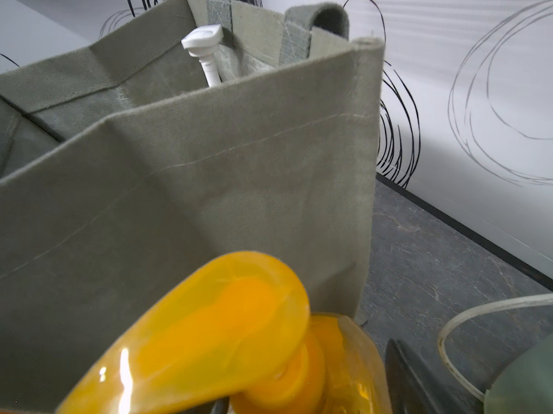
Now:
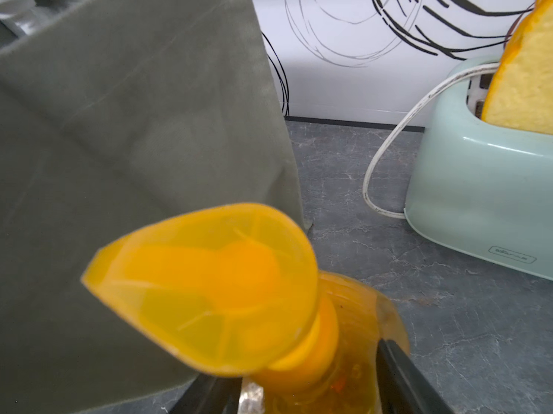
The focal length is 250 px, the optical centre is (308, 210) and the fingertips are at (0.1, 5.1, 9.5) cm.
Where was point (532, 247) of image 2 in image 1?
out of view
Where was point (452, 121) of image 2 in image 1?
out of view
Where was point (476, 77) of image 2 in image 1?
out of view
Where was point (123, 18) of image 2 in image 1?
[234, 108]
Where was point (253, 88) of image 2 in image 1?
[348, 191]
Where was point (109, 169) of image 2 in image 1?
[178, 212]
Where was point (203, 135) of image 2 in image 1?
[277, 212]
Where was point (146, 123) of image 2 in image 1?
[226, 188]
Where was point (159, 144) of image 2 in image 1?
[231, 207]
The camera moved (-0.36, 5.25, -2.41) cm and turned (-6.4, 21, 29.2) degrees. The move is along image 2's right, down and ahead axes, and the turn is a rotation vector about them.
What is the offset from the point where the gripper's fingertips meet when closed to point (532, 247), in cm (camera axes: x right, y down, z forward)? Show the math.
Match in image 1: out of view, so can't triangulate
Estimated depth ≈ 24.1 cm
Right of the camera ≈ 21.7 cm
Down from the camera ≈ 3.3 cm
From the fingertips = (right, down, depth) − fingertips = (21.7, 3.3, 24.1) − (0.1, 5.1, 9.5) = (21.6, -1.8, 14.6) cm
Is that point where the fingertips would close? no
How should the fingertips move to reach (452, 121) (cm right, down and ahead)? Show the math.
Match in image 1: out of view, so can't triangulate
Estimated depth ≈ 20.8 cm
Right of the camera ≈ 12.1 cm
Down from the camera ≈ -6.9 cm
From the fingertips = (right, down, depth) − fingertips = (12.1, -6.9, 20.8) − (0.1, 5.1, 9.5) = (12.0, -12.0, 11.3) cm
Is that point where the fingertips would close? no
